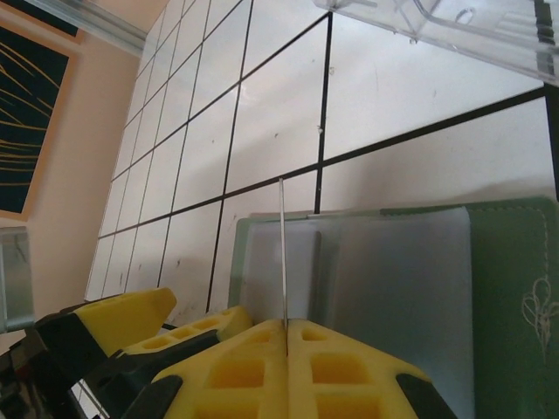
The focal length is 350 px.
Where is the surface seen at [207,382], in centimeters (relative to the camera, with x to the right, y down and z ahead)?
(-1.3, 3.2, 6.4)

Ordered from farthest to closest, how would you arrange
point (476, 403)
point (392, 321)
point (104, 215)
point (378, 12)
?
point (104, 215), point (378, 12), point (392, 321), point (476, 403)

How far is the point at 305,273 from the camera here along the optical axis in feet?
0.51

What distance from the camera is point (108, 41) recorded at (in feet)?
2.23

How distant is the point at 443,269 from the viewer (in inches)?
4.39

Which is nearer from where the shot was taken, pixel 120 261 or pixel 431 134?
pixel 431 134

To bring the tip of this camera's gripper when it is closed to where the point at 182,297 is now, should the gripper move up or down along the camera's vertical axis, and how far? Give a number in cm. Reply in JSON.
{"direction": "down", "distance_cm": 3.2}

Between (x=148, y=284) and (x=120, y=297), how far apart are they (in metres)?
0.10

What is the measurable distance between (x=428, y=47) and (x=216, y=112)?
201mm

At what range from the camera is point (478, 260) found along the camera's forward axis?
0.360 ft

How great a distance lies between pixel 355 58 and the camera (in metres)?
0.18

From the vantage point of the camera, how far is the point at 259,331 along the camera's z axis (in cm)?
8.3

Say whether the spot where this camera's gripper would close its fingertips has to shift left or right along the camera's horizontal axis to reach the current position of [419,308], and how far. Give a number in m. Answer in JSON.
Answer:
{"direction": "right", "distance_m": 0.045}

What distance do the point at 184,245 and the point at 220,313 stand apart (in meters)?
0.13

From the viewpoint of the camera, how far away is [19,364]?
163 millimetres

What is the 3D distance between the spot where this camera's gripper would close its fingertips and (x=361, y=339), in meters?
0.05

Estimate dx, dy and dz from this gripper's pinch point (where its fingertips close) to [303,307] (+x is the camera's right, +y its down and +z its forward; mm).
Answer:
(9, 7, 58)

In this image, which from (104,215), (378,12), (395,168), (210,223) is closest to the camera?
(395,168)

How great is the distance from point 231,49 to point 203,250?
18.6 centimetres

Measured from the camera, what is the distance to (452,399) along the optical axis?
0.332 feet

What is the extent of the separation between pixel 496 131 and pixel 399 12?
0.274 ft

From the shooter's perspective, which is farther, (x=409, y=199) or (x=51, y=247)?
(x=51, y=247)

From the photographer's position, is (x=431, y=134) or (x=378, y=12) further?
(x=378, y=12)

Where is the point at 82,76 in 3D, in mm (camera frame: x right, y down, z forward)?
(-378, -263, 656)

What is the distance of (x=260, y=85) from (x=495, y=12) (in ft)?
0.52

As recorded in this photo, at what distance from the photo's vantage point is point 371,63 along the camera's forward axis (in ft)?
0.56

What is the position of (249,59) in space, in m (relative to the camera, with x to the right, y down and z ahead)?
(-0.024, -0.124, 0.278)
